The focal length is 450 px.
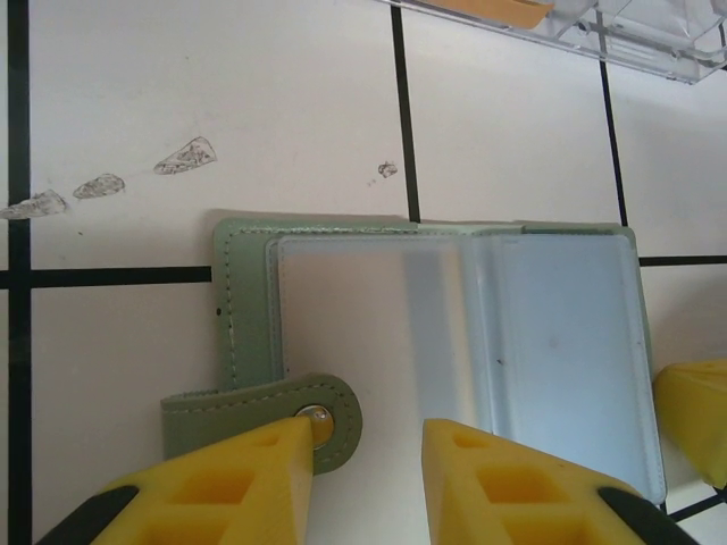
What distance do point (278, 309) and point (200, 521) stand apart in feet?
0.198

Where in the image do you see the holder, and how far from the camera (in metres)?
[454,329], 0.135 metres

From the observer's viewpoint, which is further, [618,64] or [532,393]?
[618,64]

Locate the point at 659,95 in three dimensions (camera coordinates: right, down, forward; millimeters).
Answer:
(135, -81, 202)

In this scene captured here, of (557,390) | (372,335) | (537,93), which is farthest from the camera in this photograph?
(537,93)

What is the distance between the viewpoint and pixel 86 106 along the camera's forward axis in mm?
104

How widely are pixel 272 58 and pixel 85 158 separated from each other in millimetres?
56

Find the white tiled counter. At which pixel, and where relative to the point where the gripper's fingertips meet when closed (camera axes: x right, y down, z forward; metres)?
(149,92), offset (-0.054, -0.079, 0.016)

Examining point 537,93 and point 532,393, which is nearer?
point 532,393

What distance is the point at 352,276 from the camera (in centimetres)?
12.4

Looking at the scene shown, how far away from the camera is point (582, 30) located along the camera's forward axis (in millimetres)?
180

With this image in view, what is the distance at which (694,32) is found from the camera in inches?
8.50

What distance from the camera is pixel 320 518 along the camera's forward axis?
0.360 ft

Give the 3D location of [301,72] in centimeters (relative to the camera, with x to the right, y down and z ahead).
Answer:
(-1.7, -5.8, 12.8)

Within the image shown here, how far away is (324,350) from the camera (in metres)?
0.116

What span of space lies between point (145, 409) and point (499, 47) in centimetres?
16.3

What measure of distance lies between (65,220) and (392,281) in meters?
0.082

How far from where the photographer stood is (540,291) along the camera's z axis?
148mm

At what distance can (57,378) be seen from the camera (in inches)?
3.74
